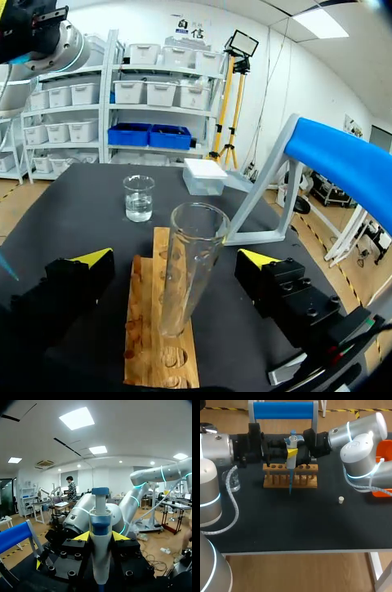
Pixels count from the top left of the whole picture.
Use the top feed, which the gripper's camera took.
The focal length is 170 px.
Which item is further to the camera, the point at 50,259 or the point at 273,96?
the point at 273,96

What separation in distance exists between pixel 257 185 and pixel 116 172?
1.492 ft

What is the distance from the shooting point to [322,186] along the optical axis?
8.179ft

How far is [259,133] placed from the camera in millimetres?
2379

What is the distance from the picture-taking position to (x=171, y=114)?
203.4 cm

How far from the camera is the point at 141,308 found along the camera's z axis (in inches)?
7.26

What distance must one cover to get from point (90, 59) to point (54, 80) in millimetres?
719

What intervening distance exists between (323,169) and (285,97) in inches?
109.72

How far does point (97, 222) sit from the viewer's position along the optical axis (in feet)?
1.05

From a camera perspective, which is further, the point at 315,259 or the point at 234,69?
the point at 234,69

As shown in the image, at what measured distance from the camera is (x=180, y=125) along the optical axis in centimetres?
214.1

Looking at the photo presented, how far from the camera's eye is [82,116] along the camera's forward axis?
171.3 cm

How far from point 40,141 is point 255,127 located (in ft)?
9.47

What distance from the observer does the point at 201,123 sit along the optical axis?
2.15 meters

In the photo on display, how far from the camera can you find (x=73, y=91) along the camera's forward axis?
1194 millimetres

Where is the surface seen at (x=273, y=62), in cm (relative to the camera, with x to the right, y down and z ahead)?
(125.0, -196.2, 181.1)

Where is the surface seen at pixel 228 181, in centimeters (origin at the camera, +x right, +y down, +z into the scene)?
(10.3, -4.5, 54.4)

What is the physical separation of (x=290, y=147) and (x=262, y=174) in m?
0.07

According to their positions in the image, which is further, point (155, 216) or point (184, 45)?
point (184, 45)

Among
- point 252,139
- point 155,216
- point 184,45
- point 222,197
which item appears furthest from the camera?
point 252,139

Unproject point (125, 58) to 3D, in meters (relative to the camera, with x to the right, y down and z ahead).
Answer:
(-0.705, -1.491, 1.304)

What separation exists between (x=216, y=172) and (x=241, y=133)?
6.879ft

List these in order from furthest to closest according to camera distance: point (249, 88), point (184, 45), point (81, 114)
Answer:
point (249, 88)
point (81, 114)
point (184, 45)
